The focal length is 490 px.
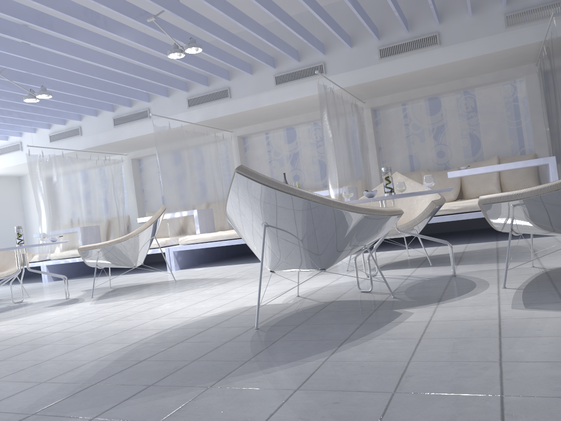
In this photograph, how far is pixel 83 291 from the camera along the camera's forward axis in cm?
493

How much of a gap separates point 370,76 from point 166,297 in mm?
3776

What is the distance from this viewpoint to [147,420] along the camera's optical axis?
4.27ft

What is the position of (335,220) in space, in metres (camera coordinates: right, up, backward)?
(0.25, -0.05, -2.21)

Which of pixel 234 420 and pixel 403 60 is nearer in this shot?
pixel 234 420

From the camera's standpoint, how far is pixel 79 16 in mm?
4304

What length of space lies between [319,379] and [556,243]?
10.5 feet

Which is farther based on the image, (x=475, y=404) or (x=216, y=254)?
(x=216, y=254)

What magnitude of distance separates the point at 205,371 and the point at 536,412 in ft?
3.35

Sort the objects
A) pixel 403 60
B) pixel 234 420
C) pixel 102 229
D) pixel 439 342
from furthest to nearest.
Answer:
pixel 102 229
pixel 403 60
pixel 439 342
pixel 234 420

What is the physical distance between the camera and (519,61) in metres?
5.94

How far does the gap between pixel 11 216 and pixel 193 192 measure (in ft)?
16.7

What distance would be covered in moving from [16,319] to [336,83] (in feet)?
14.5

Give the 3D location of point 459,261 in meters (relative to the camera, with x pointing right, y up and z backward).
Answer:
(1.31, -0.38, -3.56)

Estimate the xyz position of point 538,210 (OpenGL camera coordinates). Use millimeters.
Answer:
(1195, -1, -2252)

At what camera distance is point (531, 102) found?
614 centimetres

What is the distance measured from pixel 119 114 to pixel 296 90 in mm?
2977

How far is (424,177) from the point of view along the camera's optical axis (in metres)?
2.84

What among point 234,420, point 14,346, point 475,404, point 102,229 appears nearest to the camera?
point 475,404

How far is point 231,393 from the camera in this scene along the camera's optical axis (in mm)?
1419

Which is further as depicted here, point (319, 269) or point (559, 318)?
point (319, 269)

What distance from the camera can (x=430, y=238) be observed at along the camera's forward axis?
2966 millimetres

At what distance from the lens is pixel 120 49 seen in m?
5.28
